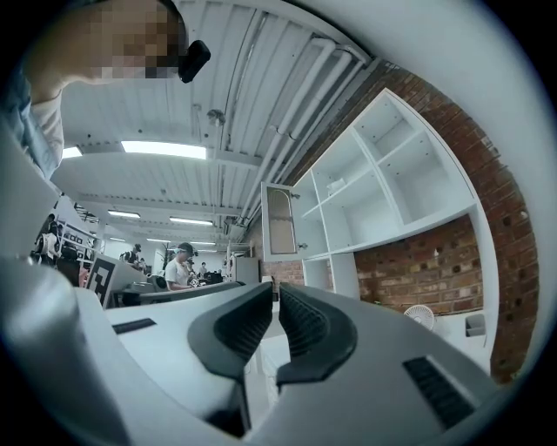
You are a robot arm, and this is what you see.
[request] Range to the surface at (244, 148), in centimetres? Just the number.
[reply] 183
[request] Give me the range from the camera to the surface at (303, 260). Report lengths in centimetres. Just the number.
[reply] 94
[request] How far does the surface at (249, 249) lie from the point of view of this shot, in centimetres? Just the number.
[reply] 358
